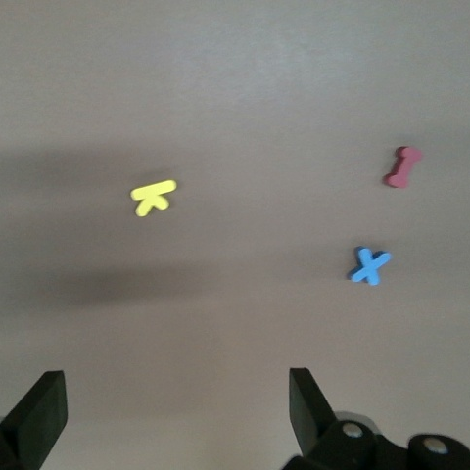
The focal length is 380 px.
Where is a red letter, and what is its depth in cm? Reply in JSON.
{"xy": [401, 165], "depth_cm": 29.9}
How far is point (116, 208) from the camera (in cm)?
29.5
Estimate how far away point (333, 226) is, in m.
0.318
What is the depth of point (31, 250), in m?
0.299
